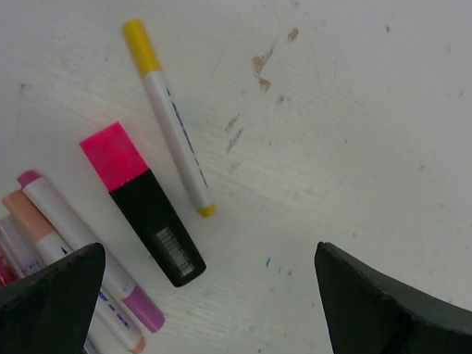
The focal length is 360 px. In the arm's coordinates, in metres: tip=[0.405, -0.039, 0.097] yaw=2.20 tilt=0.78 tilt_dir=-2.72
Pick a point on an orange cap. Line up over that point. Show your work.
Orange cap: at (38, 227)
Going straight down, the gripper lands at: (192, 220)
Offset right in the image ≈ -0.089 m
Offset up in the image ≈ 0.000 m
Image right, in the arm's axes = (cos(yaw), sin(yaw)) = (cos(2.20), sin(2.20)) = (-0.589, 0.808)
Image up, in the arm's axes = (-sin(yaw), cos(yaw)) = (-0.808, -0.589)
Move = offset right · image right + offset up · image up = -0.089 · (-0.589, 0.808) + 0.000 · (-0.808, -0.589) = (0.052, -0.072) m
New position = tip + move = (0.405, -0.039) + (0.052, -0.072) = (0.457, -0.111) m
Distance to move = √(0.052² + (-0.072)²) = 0.089 m
Lined up before moving (within 0.02 m)? 0.089 ≥ 0.02, so no
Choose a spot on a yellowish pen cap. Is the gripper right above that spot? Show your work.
Yellowish pen cap: at (134, 31)
Going straight down, the gripper lands at: (192, 220)
Offset right in the image ≈ -0.035 m
Offset up in the image ≈ 0.112 m
Image right, in the arm's axes = (cos(yaw), sin(yaw)) = (cos(2.20), sin(2.20)) = (-0.589, 0.808)
Image up, in the arm's axes = (-sin(yaw), cos(yaw)) = (-0.808, -0.589)
Move = offset right · image right + offset up · image up = -0.035 · (-0.589, 0.808) + 0.112 · (-0.808, -0.589) = (-0.070, -0.094) m
New position = tip + move = (0.405, -0.039) + (-0.070, -0.094) = (0.335, -0.133) m
Distance to move = √((-0.070)² + (-0.094)²) = 0.117 m
Lined up (within 0.02 m)? 0.117 ≥ 0.02, so no
